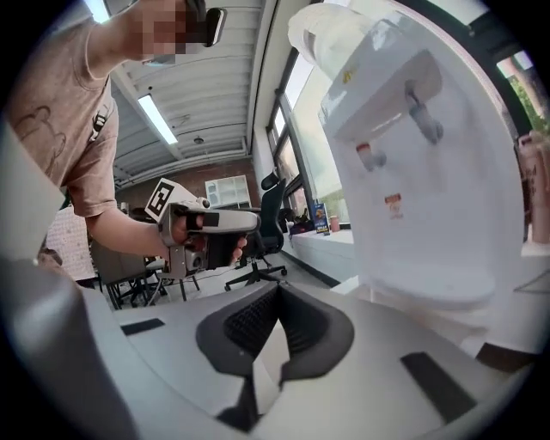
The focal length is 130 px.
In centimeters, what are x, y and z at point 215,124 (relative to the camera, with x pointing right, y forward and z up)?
(-133.4, 228.1, 205.4)

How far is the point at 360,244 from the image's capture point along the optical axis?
0.847ft

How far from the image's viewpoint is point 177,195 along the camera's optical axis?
0.167 meters

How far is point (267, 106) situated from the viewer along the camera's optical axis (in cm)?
188.8

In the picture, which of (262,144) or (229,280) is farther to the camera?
(262,144)

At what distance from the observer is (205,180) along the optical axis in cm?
310.1

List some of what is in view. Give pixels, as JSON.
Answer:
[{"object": "dispenser", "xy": [430, 172]}]

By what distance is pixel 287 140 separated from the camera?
192.1 cm

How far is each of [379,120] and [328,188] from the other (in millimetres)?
1172

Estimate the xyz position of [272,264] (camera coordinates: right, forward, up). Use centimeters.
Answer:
(-6.2, 178.0, -63.4)

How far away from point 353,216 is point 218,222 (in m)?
0.269

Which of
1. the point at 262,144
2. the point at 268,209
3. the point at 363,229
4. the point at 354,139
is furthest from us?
the point at 262,144

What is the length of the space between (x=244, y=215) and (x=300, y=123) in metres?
1.756

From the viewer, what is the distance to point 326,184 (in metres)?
1.288

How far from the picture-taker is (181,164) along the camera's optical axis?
273.5 cm

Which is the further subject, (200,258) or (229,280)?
(229,280)

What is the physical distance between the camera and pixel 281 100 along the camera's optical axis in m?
1.539

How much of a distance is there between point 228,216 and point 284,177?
2.340 metres
